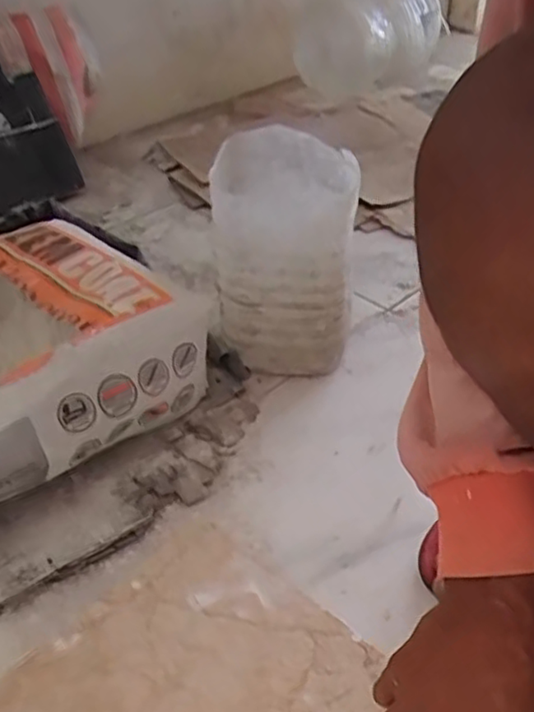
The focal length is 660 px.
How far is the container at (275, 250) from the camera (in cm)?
66.0
